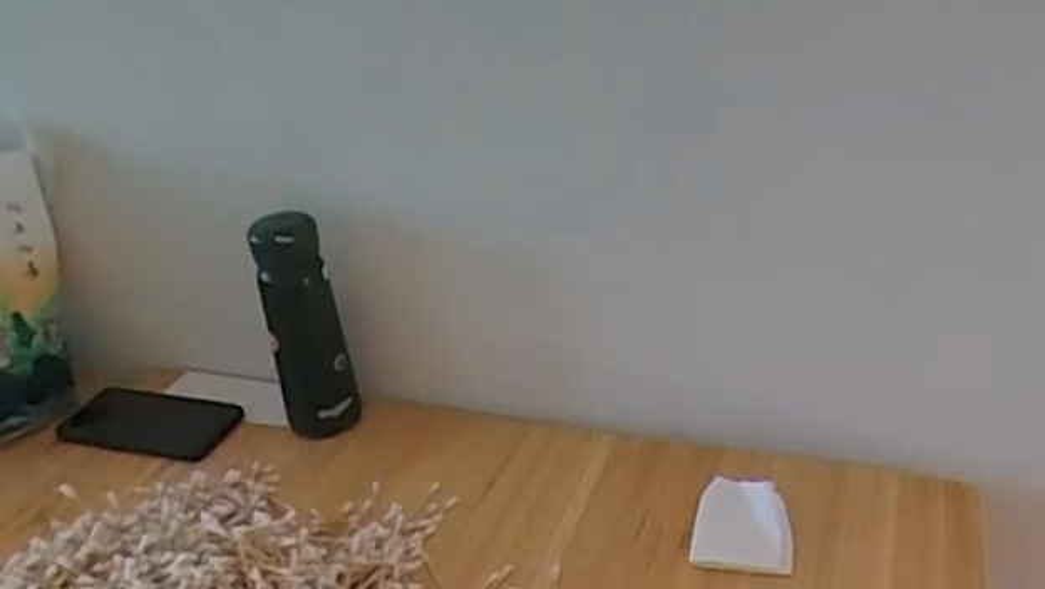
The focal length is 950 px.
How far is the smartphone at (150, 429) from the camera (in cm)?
81.5
